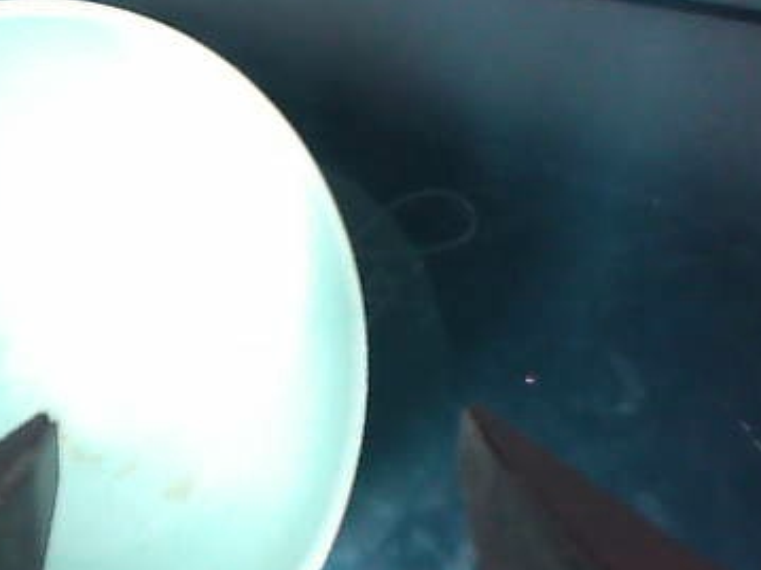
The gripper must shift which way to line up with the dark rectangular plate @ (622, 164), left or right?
Pretty sure it's right.
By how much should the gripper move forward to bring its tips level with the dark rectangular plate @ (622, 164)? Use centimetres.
Estimated 7.0 centimetres.
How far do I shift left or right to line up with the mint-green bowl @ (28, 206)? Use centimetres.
Roughly 4.9 centimetres left.
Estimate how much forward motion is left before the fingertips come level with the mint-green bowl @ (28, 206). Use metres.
Approximately 0.086 metres.
